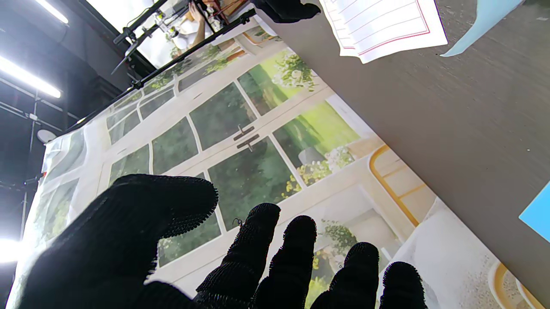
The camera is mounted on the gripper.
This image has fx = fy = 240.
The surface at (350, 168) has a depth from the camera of 53 cm.
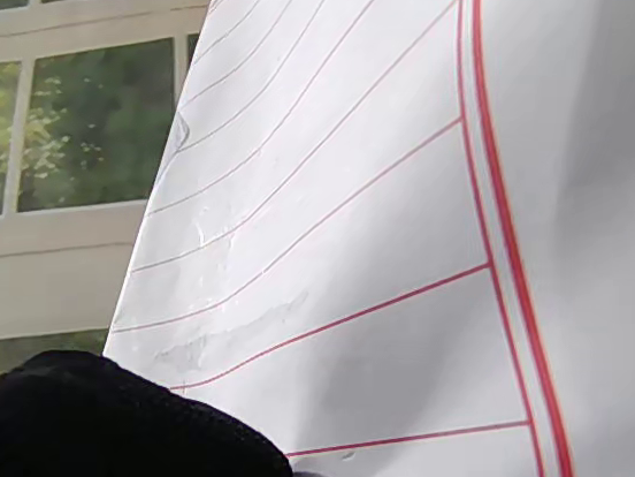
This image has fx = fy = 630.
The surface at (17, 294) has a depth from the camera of 59 cm.
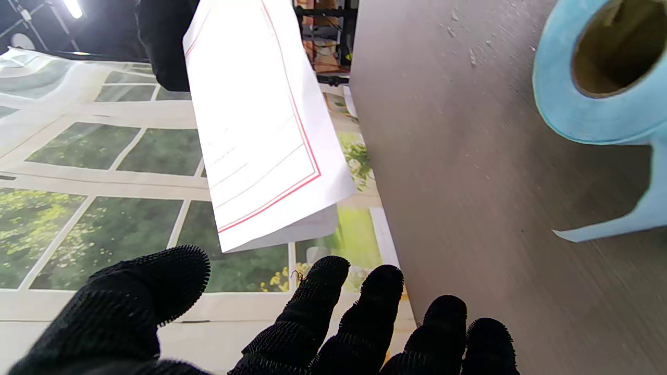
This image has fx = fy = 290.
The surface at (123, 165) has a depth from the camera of 63 cm.
